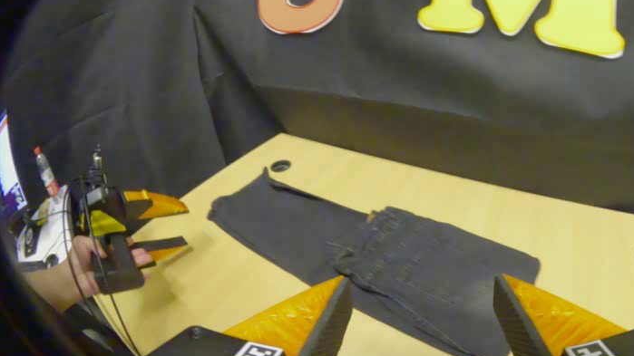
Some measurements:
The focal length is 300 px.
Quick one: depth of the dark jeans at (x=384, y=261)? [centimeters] The dark jeans at (x=384, y=261) sits about 42.0 cm away.
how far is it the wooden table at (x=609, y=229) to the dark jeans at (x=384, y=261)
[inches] Estimated: 18.5 in.
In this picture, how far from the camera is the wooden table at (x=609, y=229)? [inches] The wooden table at (x=609, y=229) sits about 13.6 in away.
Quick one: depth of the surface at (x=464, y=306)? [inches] Maybe 12.8 in.
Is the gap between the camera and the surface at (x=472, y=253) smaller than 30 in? Yep.
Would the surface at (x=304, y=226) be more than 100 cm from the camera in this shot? Nope.
